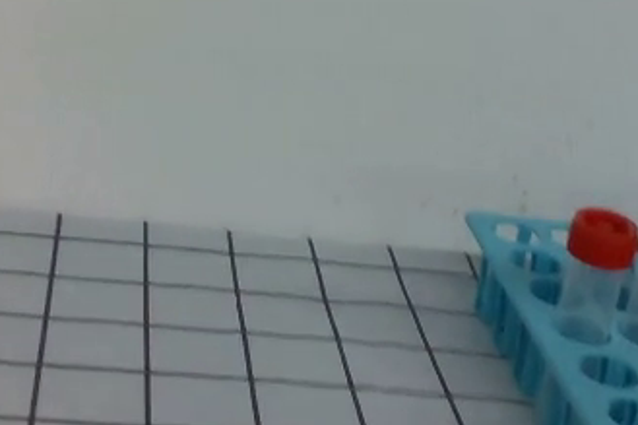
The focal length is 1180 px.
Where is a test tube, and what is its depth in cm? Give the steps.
Location: (600, 233)
Edge pixels: (577, 341), (610, 211)
Apparent span = √((610 − 577)² + (341 − 211)²) = 134 px
True span ≈ 5.9 cm
Distance = focal length × true span / apparent span = 1180 × 5.9 / 134 = 52.0 cm
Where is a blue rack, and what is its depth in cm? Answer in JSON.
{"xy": [600, 394], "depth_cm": 47.7}
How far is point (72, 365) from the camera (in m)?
0.511
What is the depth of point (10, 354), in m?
0.512
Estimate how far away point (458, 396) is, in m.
0.547
